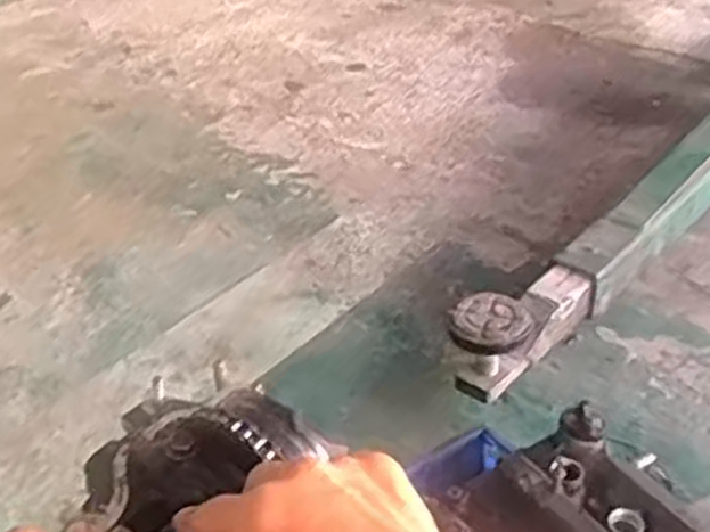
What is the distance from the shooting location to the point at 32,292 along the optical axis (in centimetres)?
151.5

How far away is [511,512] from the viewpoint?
0.93m

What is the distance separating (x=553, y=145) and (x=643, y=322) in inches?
26.06

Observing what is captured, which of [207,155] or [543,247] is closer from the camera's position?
[543,247]

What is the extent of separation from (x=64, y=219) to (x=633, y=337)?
41.40 inches

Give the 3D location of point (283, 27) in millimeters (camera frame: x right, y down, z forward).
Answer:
(-213, -709, 2650)

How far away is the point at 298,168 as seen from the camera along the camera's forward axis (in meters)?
1.89

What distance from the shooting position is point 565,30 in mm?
2613

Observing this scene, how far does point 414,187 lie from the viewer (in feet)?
6.09

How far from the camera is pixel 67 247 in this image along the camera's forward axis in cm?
166.3

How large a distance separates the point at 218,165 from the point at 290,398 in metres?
0.85

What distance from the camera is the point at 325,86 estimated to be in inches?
90.49

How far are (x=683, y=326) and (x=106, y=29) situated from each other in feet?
6.76

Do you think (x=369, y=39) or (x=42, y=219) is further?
(x=369, y=39)

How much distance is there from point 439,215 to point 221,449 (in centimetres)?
130.7

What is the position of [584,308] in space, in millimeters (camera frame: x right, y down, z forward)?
(351, 65, 1362)

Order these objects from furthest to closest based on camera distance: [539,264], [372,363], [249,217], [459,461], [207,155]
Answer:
[207,155], [249,217], [539,264], [372,363], [459,461]

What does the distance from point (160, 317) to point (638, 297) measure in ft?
2.59

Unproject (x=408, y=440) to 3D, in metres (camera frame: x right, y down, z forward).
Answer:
(0.074, 0.240, 1.232)

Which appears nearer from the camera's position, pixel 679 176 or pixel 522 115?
pixel 679 176

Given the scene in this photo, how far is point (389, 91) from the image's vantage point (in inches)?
90.29

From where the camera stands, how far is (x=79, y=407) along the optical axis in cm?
127.8

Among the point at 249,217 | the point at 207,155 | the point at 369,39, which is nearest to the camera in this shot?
the point at 249,217
